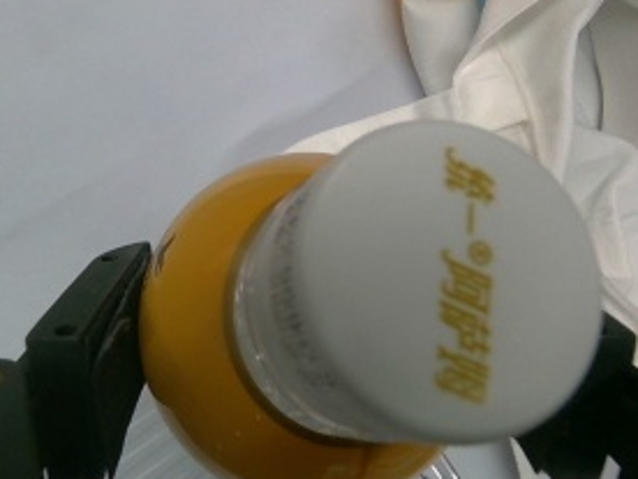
<question>The point at 255,130 is how far from the camera?</question>
<answer>Looking through the camera, the point at 255,130 is about 10.0 inches away.</answer>
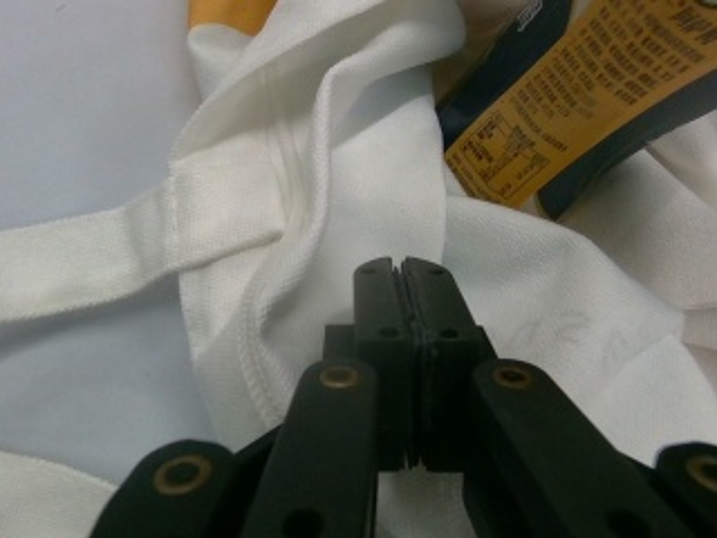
<question>The point at 151,180 is how far from the camera?</question>
<answer>Looking through the camera, the point at 151,180 is about 6.1 inches away.</answer>
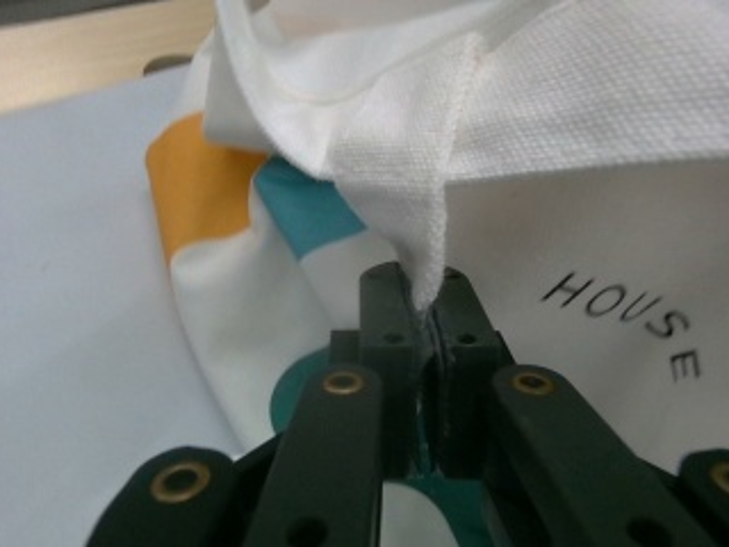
<question>The point at 326,390 is how far from the camera?</question>
<answer>Looking through the camera, the point at 326,390 is about 2.8 inches away.</answer>
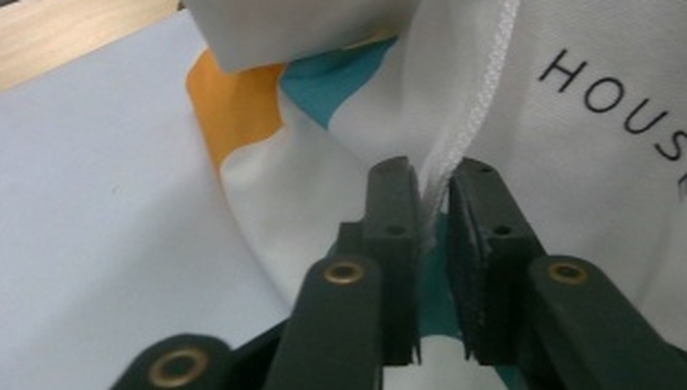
<question>The point at 296,325 is how far from the camera?</question>
<answer>Looking through the camera, the point at 296,325 is about 2.5 inches away.</answer>
